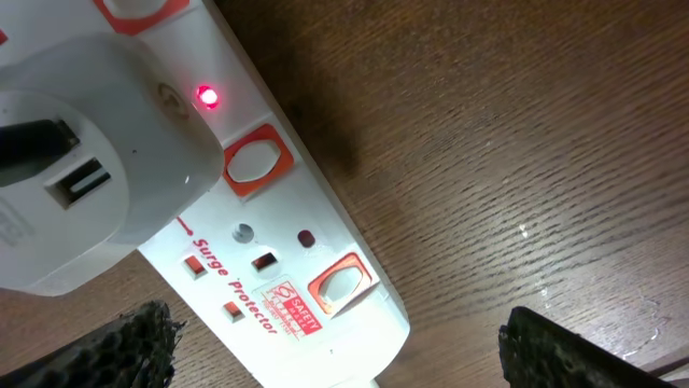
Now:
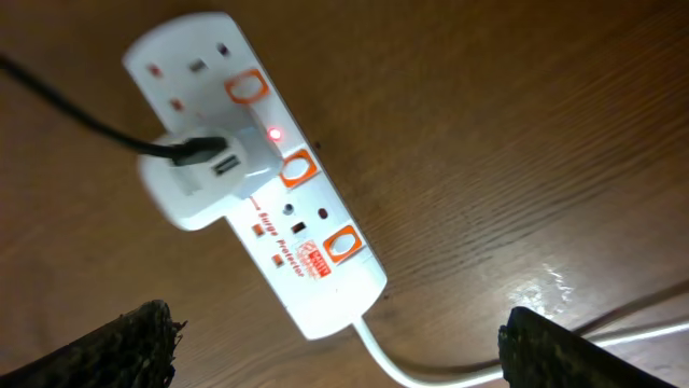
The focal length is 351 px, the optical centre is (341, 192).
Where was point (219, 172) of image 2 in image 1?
[71, 197]
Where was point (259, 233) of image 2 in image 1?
[198, 270]
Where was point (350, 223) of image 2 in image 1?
[353, 249]
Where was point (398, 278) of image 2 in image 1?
[423, 311]
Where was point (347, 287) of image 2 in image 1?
[347, 346]
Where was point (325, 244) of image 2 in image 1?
[312, 286]
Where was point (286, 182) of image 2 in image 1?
[238, 188]
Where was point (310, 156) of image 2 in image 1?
[280, 137]
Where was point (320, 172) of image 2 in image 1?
[299, 166]
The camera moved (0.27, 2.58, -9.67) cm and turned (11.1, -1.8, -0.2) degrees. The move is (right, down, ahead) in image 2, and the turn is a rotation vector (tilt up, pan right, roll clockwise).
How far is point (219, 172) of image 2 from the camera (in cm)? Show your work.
Match in image 1: (71, 197)
Lens distortion: small
Without the rotation = (71, 197) rotated by (-11.1, 1.8, 0.2) degrees = (83, 264)
Parallax in x = 83 − 219 = -136 px
Pixels from centre = 83 − 341 = -258 px
Depth = (focal length × move right − pixels from centre × move ahead) / parallax = (351 × 0.27 − (-258) × (-9.67)) / (-136) = (94.77 − 2494.86) / (-136) = -2400.09 / (-136) = 17.6 cm
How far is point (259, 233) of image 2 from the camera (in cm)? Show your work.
Match in image 1: (198, 270)
Lens distortion: small
Without the rotation = (198, 270) rotated by (-11.1, 1.8, 0.2) degrees = (202, 344)
Parallax in y = 344 − 233 = 111 px
Pixels from centre = 344 − 192 = 152 px
Depth = (focal length × move down − pixels from centre × move ahead) / parallax = (351 × 2.58 − 152 × (-9.67)) / 111 = (905.58 − (-1469.84)) / 111 = 2375.42 / 111 = 21.4 cm
